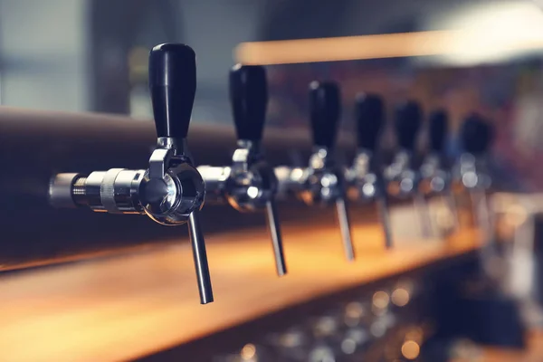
In camera coordinates, the point at (54, 203) has a depth of 972 millimetres.
Measured in 3D, the distance from the point at (51, 218) to the black tap handle at (172, 88) is 192 millimetres.
The camera sees the black tap handle at (172, 88) at a depth of 881 millimetres.
The distance between the lens and the point at (51, 218) is 972 millimetres.
The estimated depth of the metal shaft at (200, 258) from the camera is 907 millimetres.
Along the camera's viewing axis, the point at (11, 207) is 938 millimetres out.
The point at (81, 149) is at a depth of 1020 millimetres.
